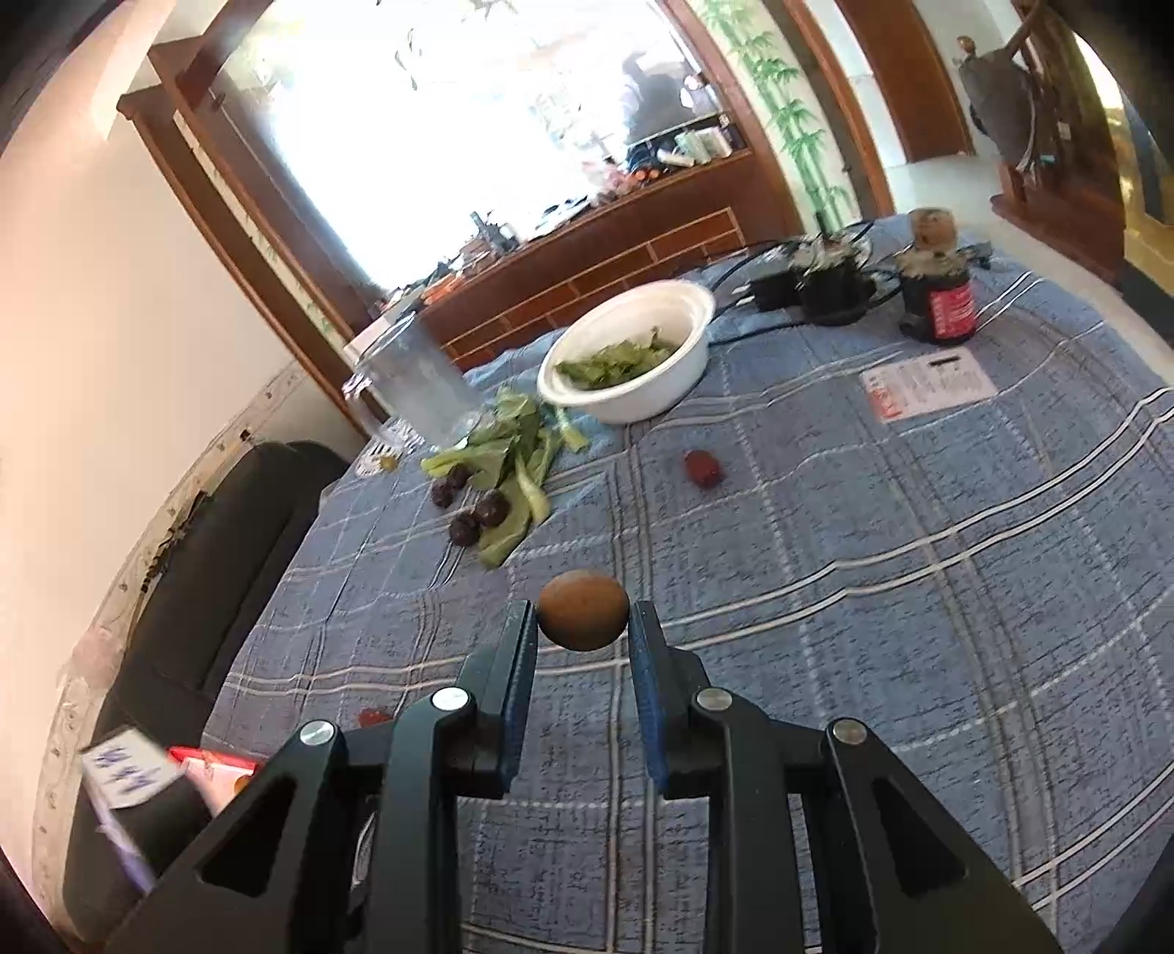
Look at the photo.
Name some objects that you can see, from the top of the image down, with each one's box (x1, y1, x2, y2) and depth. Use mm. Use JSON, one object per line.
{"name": "white bowl", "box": [537, 280, 715, 423], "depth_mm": 329}
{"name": "clear plastic pitcher", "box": [343, 316, 483, 448], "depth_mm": 401}
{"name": "green leafy vegetable", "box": [556, 329, 680, 390], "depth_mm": 330}
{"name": "white card", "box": [861, 347, 998, 421], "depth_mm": 201}
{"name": "green leafy vegetable", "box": [554, 407, 589, 454], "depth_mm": 355}
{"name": "green leafy vegetable", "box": [421, 439, 514, 487], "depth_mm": 385}
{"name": "red date", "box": [685, 450, 723, 489], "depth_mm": 250}
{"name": "green leafy vegetable", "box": [478, 476, 531, 569], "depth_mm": 306}
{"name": "dark purple fruit", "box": [430, 479, 455, 509], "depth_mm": 398}
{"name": "dark purple fruit", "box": [473, 489, 511, 528], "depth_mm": 332}
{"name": "dark purple fruit", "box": [449, 511, 481, 547], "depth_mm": 333}

